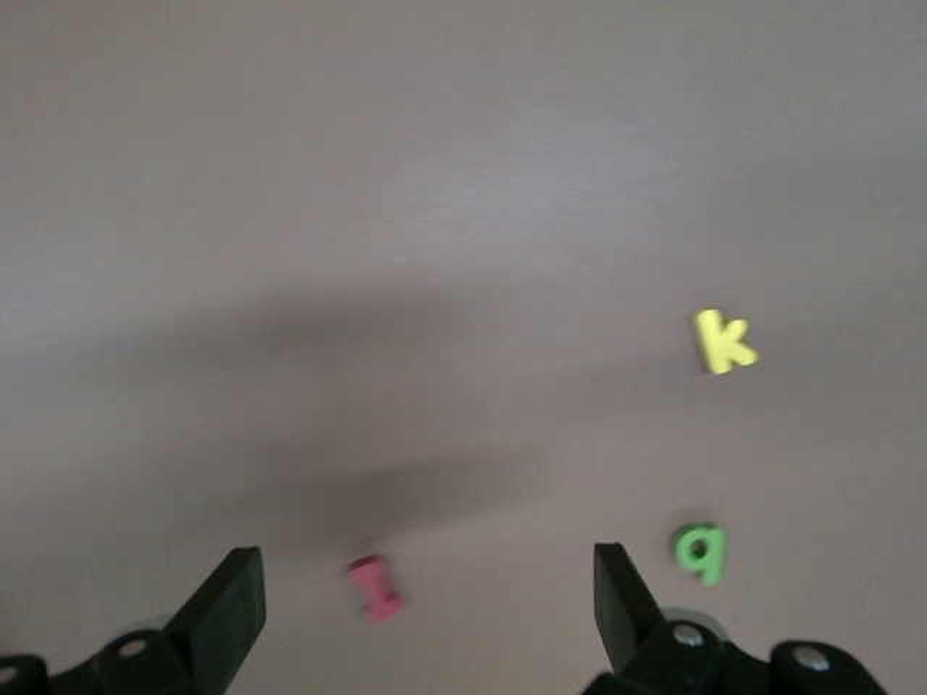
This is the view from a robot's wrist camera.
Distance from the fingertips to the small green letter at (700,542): 19.9 centimeters.
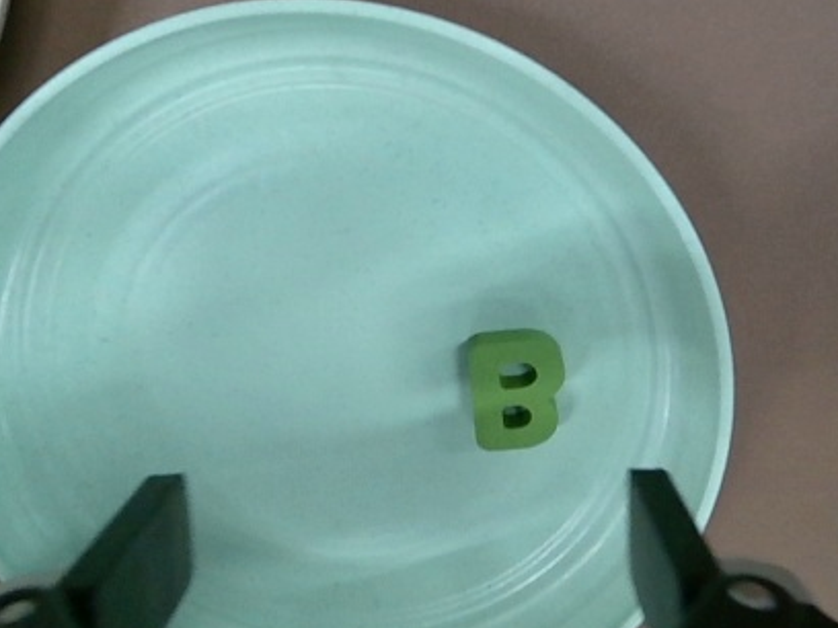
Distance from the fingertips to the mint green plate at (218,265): 8.1 centimeters.
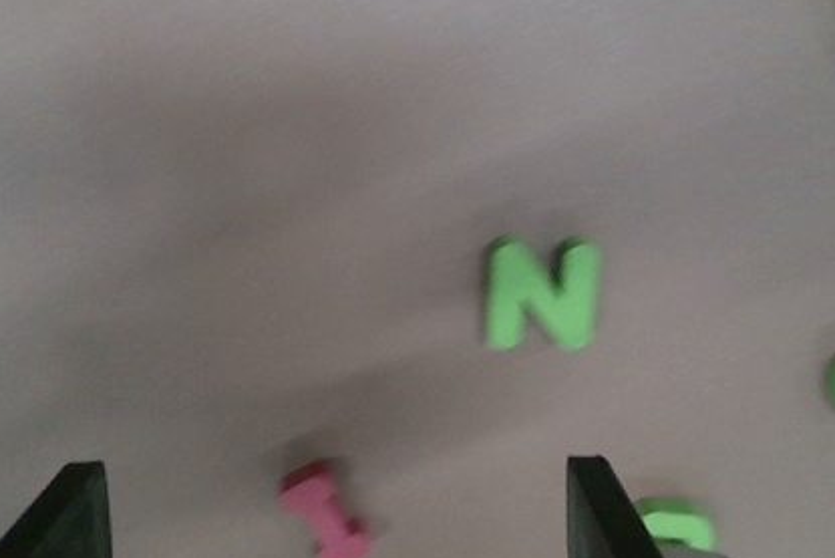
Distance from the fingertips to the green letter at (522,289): 8.1 centimeters.
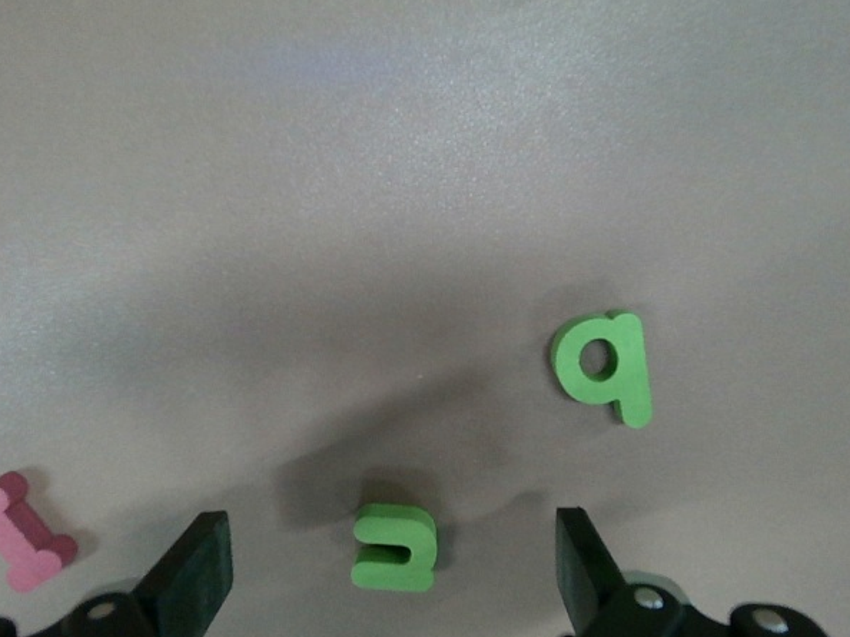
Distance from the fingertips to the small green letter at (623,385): 7.7 centimeters.
